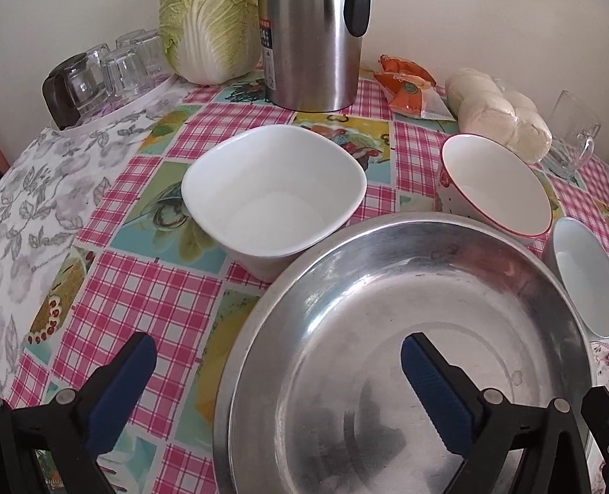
I'd like the distance from the camera to the spot at pixel (350,387).
a. 251 millimeters
b. 143 millimeters
c. 440 millimeters
b
I'd like the distance from the camera to the red-rimmed bowl @ (495,187).
a. 122 millimeters
b. 232 millimeters
b
I'd like the distance from the camera to the steel thermos jug @ (310,16).
a. 386 millimeters
b. 93 millimeters
c. 240 millimeters
d. 149 millimeters
c
I'd like the distance from the camera to the white square bowl @ (274,200).
a. 246 millimeters
b. 129 millimeters
a
I'd like the distance from the camera to the orange packet @ (409,87).
a. 124 millimeters
b. 79 millimeters
c. 308 millimeters
d. 195 millimeters
c
I'd like the distance from the camera to the cabbage @ (206,37).
a. 412 millimeters
b. 200 millimeters
c. 287 millimeters
c
